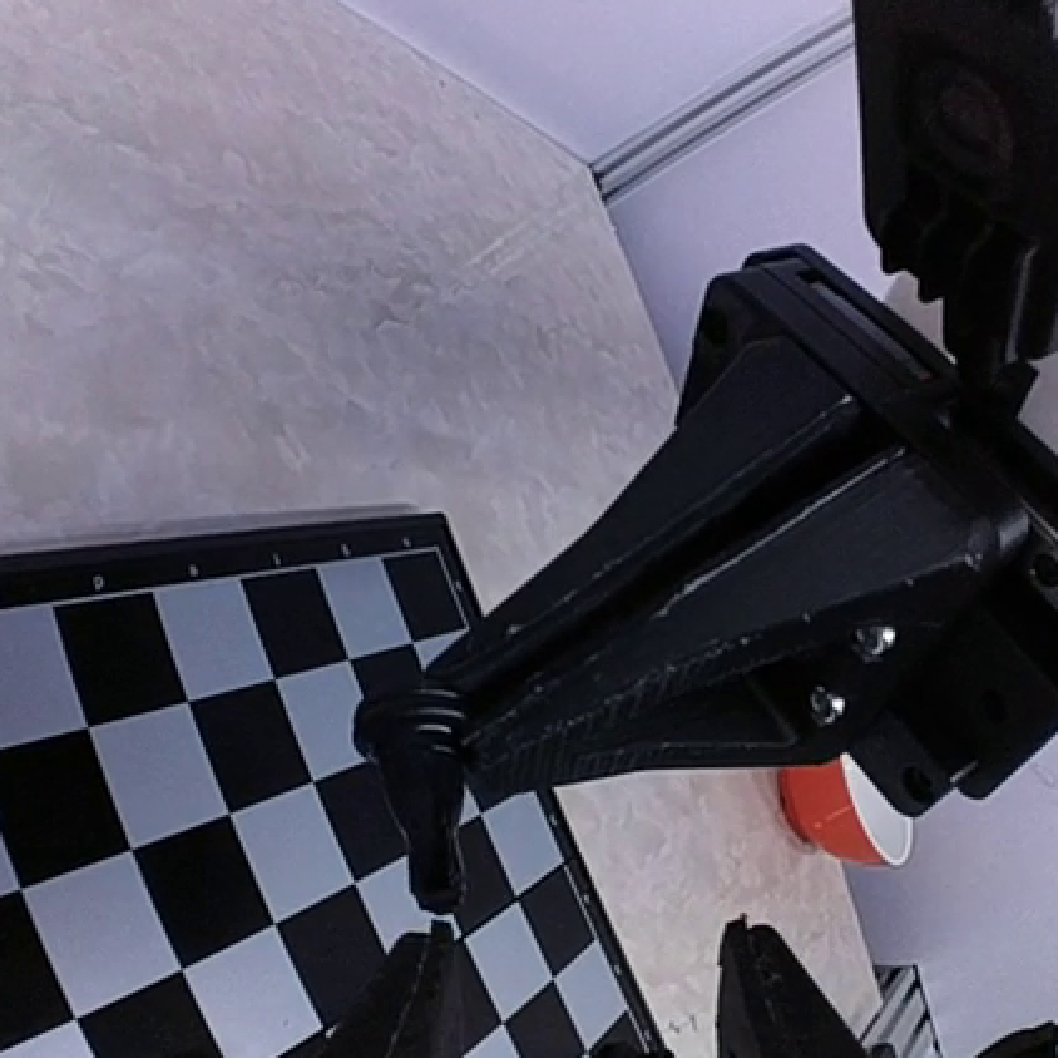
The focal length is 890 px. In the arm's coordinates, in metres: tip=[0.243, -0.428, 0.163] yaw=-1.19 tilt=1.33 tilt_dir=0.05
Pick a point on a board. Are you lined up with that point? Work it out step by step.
Board: pixel (86, 841)
Where the gripper would land, going straight down: (94, 1008)
Offset right in the image ≈ -0.010 m
Offset up in the image ≈ 0.039 m
Image right, in the arm's axes = (cos(yaw), sin(yaw)) = (cos(-1.19), sin(-1.19)) = (0.372, -0.928)
Image up, in the arm's axes = (-sin(yaw), cos(yaw)) = (0.928, 0.372)
Move = offset right × image right + offset up × image up = -0.010 × (0.372, -0.928) + 0.039 × (0.928, 0.372) = (0.032, 0.024) m
Target = tip + move = (0.243, -0.428) + (0.032, 0.024) = (0.275, -0.404) m
Length of the move = √(0.032² + 0.024²) = 0.040 m
Lined up (within 0.02 m)? 0.040 ≥ 0.02, so no
